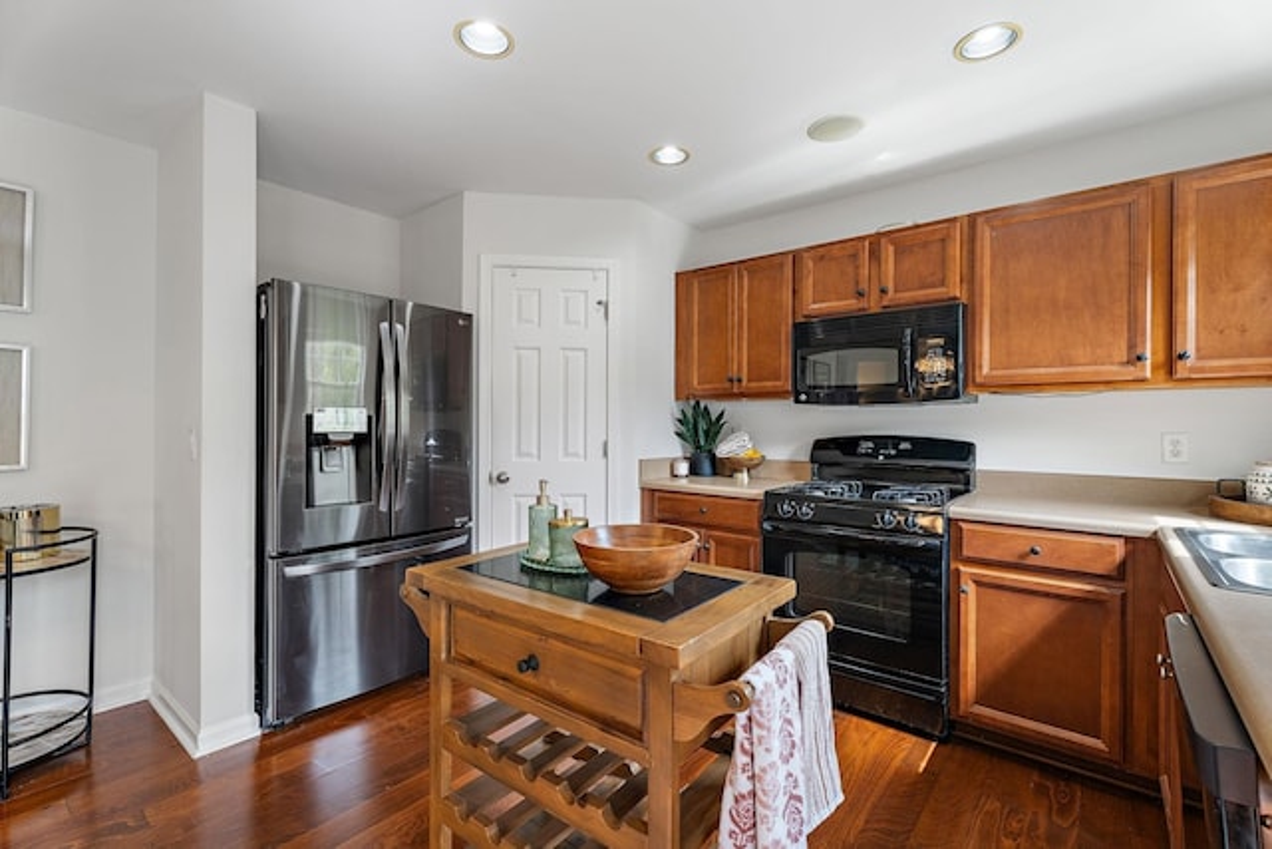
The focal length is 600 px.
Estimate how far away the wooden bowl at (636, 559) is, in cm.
127.7
